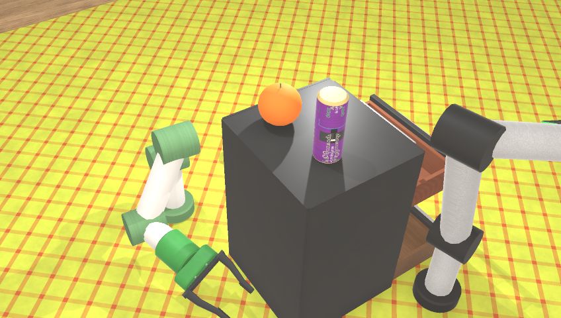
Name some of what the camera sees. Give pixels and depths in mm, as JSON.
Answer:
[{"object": "can", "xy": [330, 124], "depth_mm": 966}]

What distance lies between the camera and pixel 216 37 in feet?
7.019

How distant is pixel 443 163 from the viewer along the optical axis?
120.0 cm

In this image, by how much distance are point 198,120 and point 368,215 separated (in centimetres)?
83.9

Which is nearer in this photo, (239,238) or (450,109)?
(450,109)

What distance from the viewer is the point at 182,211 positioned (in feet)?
4.732

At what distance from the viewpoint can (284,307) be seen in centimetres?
120.3

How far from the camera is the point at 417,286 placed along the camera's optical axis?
1291 millimetres

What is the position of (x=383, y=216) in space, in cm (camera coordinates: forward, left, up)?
(110.9, -19.6, -10.9)

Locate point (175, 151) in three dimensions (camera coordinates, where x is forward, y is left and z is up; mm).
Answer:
(1214, 219, 16)

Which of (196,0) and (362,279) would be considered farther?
(196,0)

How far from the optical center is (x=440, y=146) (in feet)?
2.963

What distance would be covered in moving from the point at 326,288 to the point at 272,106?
0.378 m

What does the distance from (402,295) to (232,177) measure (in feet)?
1.575

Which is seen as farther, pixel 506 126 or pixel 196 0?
pixel 196 0

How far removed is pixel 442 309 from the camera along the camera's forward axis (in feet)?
4.165

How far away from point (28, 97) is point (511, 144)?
1.501 m

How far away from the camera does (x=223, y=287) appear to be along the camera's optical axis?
1.320 meters
